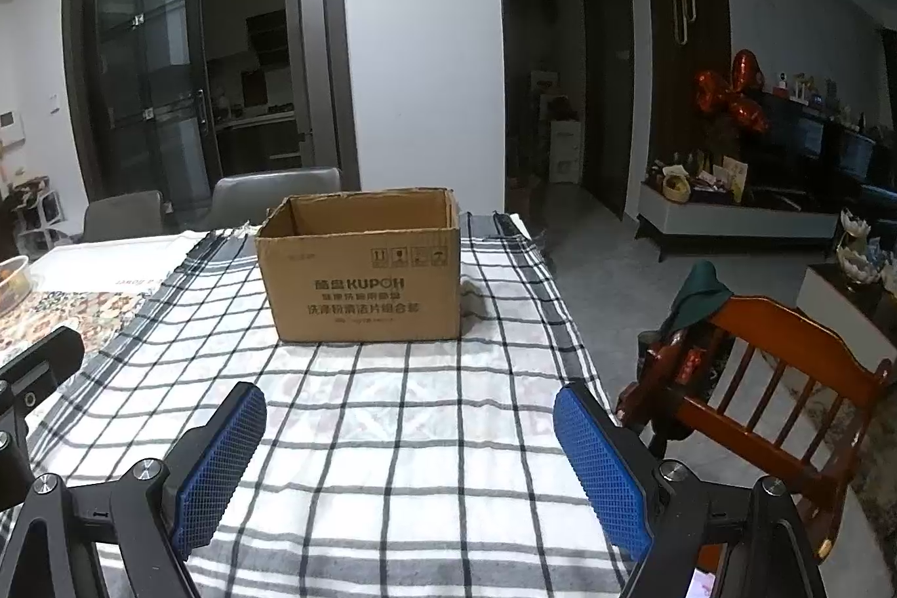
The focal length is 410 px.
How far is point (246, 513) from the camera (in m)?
0.286
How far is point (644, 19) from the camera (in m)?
1.882
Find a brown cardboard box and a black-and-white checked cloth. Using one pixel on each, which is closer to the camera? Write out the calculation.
Brown cardboard box: at (351, 265), depth ~ 44.5 cm
Black-and-white checked cloth: at (409, 519), depth ~ 28.5 cm
Comparison: 28.5 < 44.5
Closer to the camera: black-and-white checked cloth
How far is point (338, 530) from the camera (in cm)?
27.7
